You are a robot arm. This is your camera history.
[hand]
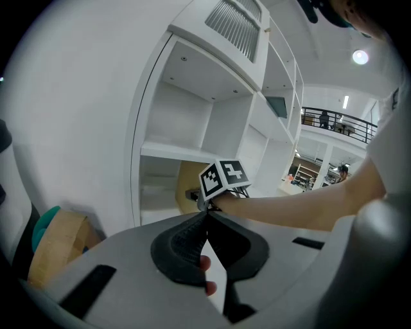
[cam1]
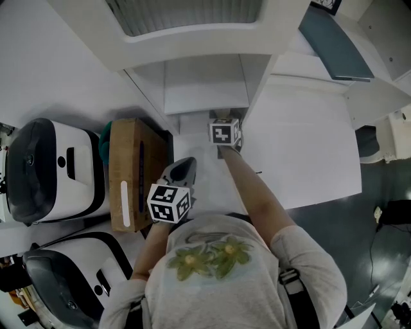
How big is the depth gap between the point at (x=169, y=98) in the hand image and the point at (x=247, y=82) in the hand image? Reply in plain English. Depth difference is 0.116m.
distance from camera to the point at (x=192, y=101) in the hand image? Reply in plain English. Around 0.384m.
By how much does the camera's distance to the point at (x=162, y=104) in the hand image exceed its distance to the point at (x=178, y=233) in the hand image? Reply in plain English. The gap is 0.273m.
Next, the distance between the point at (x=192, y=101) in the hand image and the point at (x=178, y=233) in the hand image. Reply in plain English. roughly 0.461m
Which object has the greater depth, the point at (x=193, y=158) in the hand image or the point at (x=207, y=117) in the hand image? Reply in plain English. It's the point at (x=207, y=117) in the hand image.
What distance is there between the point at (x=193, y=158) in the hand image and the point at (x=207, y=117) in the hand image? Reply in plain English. 0.309m or so.
